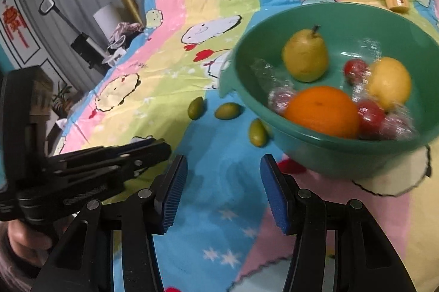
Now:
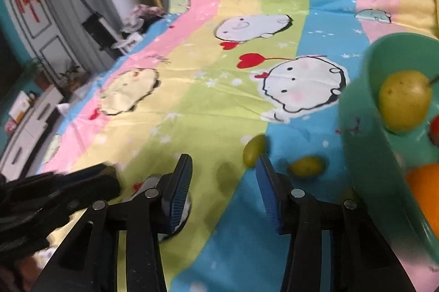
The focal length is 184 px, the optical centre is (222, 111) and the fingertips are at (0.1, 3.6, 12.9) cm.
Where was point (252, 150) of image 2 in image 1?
[193, 106]
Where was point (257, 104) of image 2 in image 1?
[202, 81]
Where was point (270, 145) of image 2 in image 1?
[207, 104]
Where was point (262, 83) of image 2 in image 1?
[208, 68]
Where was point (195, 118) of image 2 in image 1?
[162, 98]
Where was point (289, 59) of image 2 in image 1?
[230, 49]
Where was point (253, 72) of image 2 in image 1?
[203, 62]
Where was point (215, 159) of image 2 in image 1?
[172, 119]
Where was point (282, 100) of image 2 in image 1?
[219, 76]
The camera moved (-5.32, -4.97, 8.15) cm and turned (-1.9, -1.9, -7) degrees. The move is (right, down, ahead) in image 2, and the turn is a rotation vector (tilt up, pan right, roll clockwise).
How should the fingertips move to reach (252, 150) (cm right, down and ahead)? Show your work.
Match in image 1: (193, 106)
Lens distortion: small
Without the rotation = (193, 106) rotated by (1.9, 1.9, 7) degrees = (200, 97)
Parallax in y = 97 - 150 = -53 px
Pixels from centre = 97 - 111 = -14 px
Depth = (focal length × move down - pixels from centre × move ahead) / parallax = (184 × (-4.97) - (-14) × 8.15) / (-53) = (-914.48 - (-114.1)) / (-53) = -800.38 / (-53) = 15.1 cm
Right of the camera = (x - centre x) × depth / focal length = (252 - 222) × 15.1 / 184 = 2.5 cm
Down from the camera = (y - centre y) × depth / focal length = (150 - 111) × 15.1 / 184 = 3.2 cm
From the fingertips = (right, down, depth) - fingertips = (2.5, 3.2, 15.1) - (0.1, 3.6, 12.9) = (2.4, -0.4, 2.2) cm
Between the fingers? no
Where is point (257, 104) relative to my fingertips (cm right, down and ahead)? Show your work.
Match in image 1: (202, 81)
Lens distortion: small
Without the rotation = (202, 81) rotated by (1.9, 1.9, 7) degrees = (212, 73)
Parallax in x = 212 - 257 = -45 px
Pixels from centre = 212 - 222 = -10 px
Depth = (focal length × move right - pixels from centre × move ahead) / parallax = (184 × (-5.32) - (-10) × 8.15) / (-45) = (-978.88 - (-81.5)) / (-45) = -897.38 / (-45) = 19.9 cm
Right of the camera = (x - centre x) × depth / focal length = (257 - 222) × 19.9 / 184 = 3.8 cm
Down from the camera = (y - centre y) × depth / focal length = (104 - 111) × 19.9 / 184 = -0.8 cm
From the fingertips = (right, down, depth) - fingertips = (3.8, -0.8, 19.9) - (0.1, 3.6, 12.9) = (3.7, -4.4, 7.0) cm
Between the fingers? no
